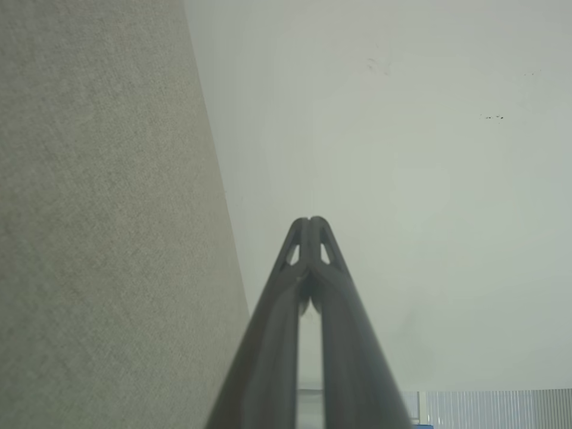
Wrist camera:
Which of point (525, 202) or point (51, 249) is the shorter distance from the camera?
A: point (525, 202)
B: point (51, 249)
B

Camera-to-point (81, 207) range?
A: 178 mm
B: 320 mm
A

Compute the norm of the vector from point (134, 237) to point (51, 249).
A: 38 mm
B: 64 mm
B

